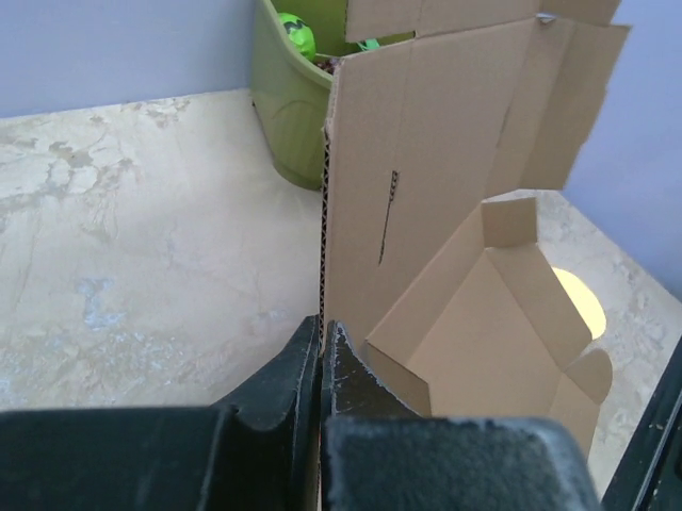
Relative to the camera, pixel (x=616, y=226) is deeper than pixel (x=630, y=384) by 23.4 centimeters.
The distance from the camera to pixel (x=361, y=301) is 22.9 centimeters.
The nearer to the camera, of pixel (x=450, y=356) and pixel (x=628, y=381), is pixel (x=450, y=356).
